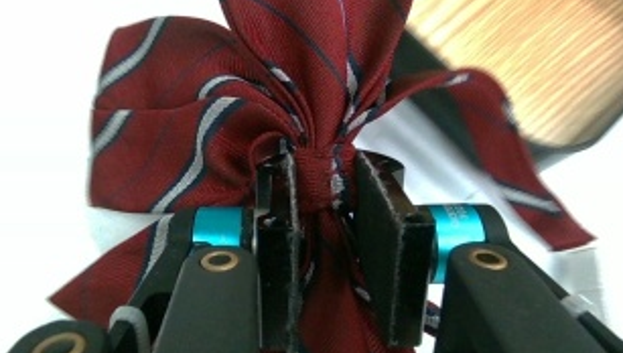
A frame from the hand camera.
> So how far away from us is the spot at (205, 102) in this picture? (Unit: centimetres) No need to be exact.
10
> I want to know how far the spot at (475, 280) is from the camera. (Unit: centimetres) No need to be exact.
7
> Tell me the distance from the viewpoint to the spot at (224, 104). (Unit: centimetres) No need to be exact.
10
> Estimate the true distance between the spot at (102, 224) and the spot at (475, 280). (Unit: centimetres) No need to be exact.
12
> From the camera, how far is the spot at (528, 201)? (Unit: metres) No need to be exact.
0.14
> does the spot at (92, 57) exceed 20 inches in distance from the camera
No.
